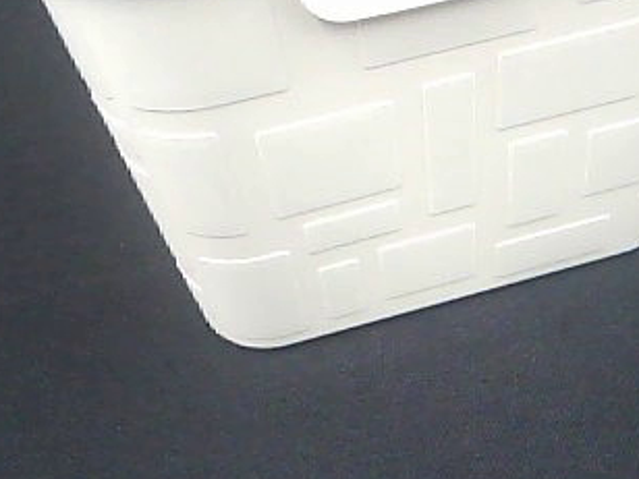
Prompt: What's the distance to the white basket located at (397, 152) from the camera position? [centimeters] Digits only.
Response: 32.9

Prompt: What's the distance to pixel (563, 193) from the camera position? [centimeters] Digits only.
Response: 36.3

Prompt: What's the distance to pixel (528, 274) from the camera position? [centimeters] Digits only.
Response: 40.1

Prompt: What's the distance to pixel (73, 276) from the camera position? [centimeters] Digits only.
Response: 45.0

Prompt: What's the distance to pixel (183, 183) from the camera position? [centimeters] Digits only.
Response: 32.5

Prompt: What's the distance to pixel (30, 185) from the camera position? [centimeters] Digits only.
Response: 49.1

